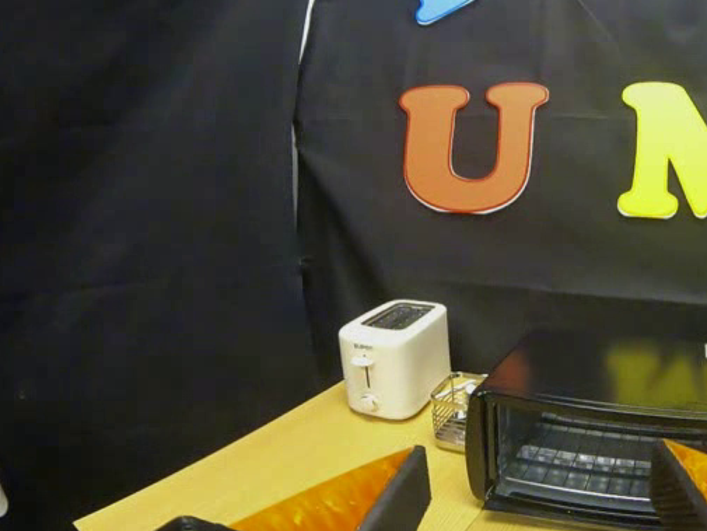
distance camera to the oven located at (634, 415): 0.288 m.
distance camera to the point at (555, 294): 0.707 m.
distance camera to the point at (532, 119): 0.699 m.
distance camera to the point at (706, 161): 0.542 m.
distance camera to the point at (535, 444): 0.451 m.
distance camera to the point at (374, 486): 0.118 m.
